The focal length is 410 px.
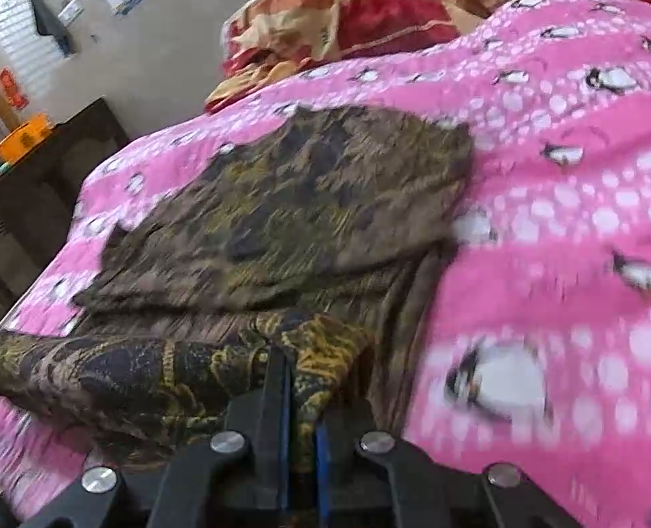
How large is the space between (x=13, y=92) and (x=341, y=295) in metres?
2.77

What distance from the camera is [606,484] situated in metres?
0.13

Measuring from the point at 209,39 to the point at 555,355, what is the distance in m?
1.68

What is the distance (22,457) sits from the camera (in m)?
0.28

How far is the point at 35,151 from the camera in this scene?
1.44m

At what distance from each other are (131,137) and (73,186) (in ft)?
1.37

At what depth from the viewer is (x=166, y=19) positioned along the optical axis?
1.41 meters

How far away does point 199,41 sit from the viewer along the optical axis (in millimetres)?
1454

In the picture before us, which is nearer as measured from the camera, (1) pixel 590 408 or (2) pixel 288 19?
(1) pixel 590 408

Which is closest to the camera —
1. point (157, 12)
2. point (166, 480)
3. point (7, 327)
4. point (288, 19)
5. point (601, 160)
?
point (166, 480)

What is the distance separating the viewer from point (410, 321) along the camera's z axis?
23.2 centimetres

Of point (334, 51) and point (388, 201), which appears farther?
point (334, 51)

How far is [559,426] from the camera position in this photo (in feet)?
0.52

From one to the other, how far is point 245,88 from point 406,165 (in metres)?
0.51

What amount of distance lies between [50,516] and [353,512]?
0.187 ft

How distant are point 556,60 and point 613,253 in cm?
24.1

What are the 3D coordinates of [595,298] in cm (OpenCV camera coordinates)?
(15.3, 2.0, 19.6)

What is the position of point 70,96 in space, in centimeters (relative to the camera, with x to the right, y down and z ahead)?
(-139.6, -93.3, 181.9)

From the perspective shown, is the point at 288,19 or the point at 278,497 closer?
the point at 278,497

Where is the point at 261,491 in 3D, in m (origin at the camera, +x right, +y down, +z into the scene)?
(-0.012, 0.045, 0.072)

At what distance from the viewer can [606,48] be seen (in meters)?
0.31

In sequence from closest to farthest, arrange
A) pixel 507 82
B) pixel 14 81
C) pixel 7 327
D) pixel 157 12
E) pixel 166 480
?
pixel 166 480 < pixel 507 82 < pixel 7 327 < pixel 157 12 < pixel 14 81

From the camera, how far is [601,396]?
16.6 cm
